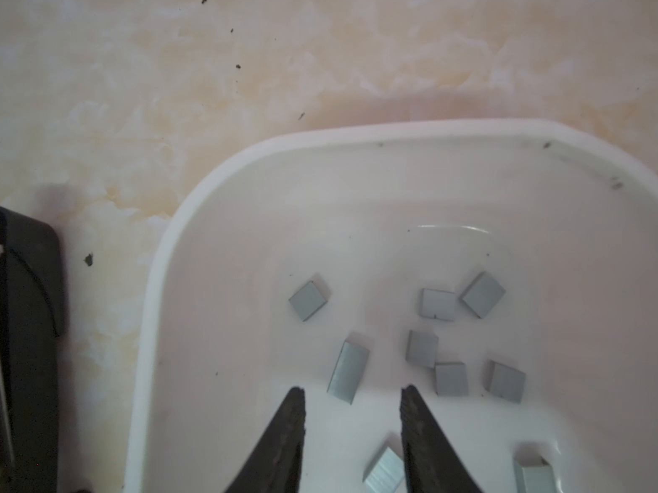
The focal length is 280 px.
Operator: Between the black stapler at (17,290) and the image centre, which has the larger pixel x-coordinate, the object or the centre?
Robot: The centre.
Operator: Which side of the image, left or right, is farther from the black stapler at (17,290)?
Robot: Right.
